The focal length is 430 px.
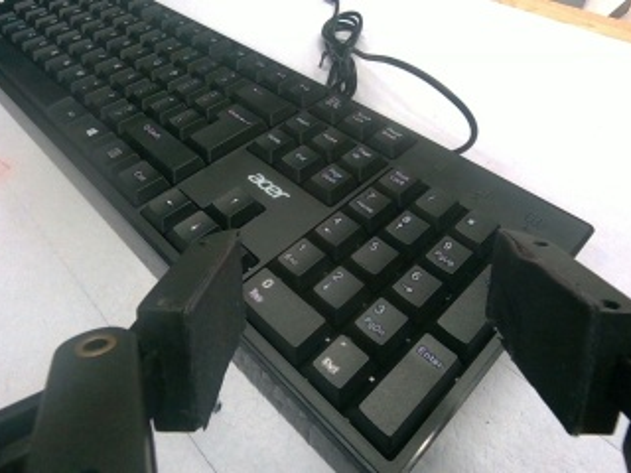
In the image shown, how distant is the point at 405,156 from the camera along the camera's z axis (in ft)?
0.64

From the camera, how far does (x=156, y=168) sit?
20.1cm

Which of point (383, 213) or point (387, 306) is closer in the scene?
point (387, 306)

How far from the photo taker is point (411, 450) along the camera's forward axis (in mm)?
119

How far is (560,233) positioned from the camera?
0.546 feet

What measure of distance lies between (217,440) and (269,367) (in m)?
0.03

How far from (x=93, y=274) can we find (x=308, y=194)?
9.6 cm

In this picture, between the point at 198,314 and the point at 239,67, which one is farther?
the point at 239,67

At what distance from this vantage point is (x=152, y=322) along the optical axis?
0.07m

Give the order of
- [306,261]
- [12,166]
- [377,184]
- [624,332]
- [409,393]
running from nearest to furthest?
[624,332]
[409,393]
[306,261]
[377,184]
[12,166]

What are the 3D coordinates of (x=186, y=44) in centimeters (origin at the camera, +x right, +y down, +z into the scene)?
(-8.2, -12.3, 27.5)

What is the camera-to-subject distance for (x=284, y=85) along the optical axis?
235 mm

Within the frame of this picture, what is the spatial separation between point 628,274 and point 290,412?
0.15 meters

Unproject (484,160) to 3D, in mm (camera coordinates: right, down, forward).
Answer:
(89, -40, 223)

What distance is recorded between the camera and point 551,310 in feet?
0.26

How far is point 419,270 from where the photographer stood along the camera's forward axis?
15.3 centimetres

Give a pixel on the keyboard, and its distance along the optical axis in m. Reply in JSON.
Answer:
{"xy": [208, 127], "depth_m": 0.211}

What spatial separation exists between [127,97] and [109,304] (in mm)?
126
